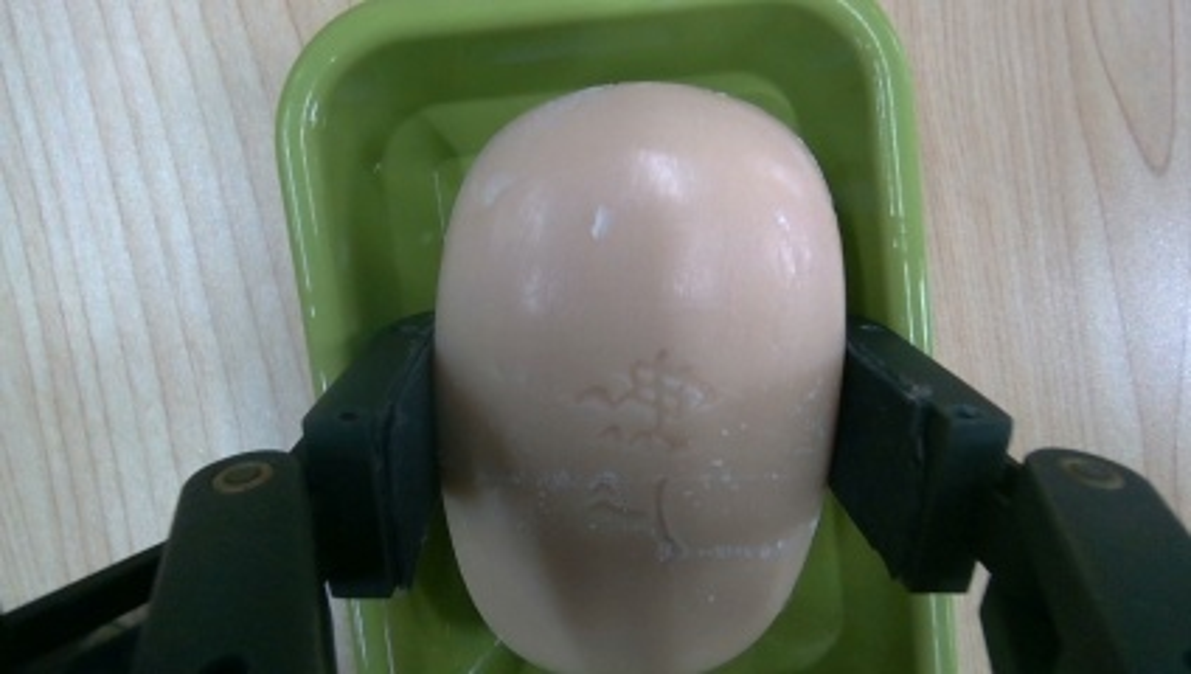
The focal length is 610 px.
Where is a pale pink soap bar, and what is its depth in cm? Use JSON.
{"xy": [639, 344], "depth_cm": 7.3}
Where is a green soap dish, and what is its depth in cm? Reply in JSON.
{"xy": [419, 71], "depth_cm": 9.6}
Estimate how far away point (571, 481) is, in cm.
7.8
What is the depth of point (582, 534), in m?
0.080
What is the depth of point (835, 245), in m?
0.083
